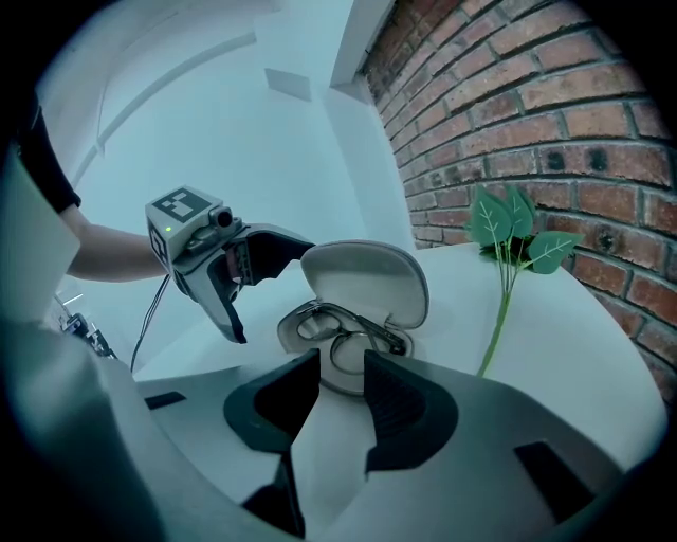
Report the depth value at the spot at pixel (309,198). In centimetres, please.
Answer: Approximately 67.5cm.
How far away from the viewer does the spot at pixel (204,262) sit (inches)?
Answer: It's 5.1in away.
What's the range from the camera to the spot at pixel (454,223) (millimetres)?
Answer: Roughly 406mm.
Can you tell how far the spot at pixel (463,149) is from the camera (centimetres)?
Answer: 27.0cm, roughly.
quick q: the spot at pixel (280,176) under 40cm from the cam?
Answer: Nope
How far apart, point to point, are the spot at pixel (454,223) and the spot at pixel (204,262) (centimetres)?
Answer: Approximately 56.5cm.
